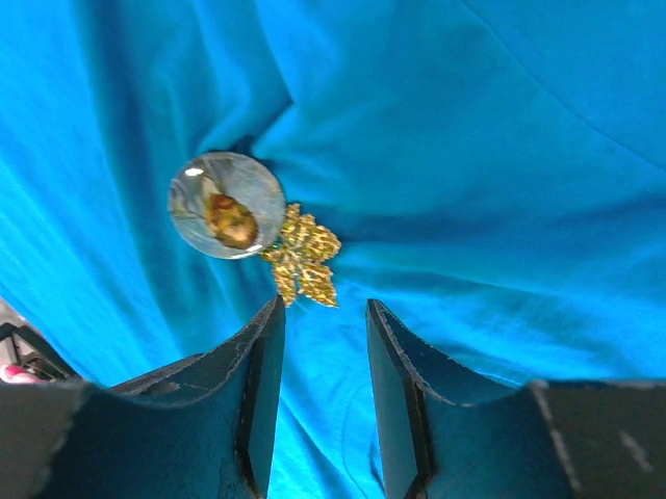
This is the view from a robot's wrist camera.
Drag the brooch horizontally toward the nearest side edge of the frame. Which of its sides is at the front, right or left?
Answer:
left
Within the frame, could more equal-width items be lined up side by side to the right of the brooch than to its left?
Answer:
yes
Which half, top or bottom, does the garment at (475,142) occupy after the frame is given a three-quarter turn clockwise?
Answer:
top
